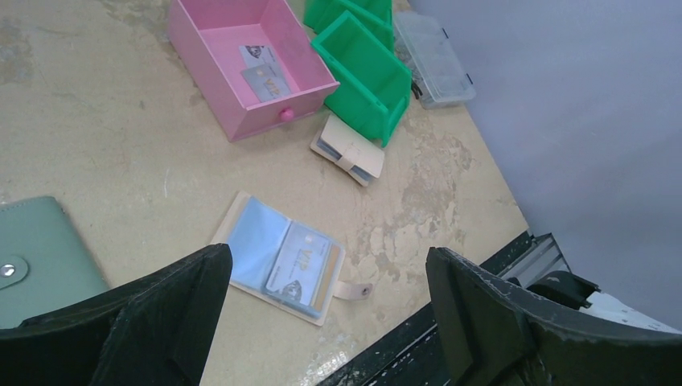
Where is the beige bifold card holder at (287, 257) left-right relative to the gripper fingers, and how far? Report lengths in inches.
I'd say 2.4in left.
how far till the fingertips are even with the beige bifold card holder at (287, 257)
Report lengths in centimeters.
Roughly 13.7cm.
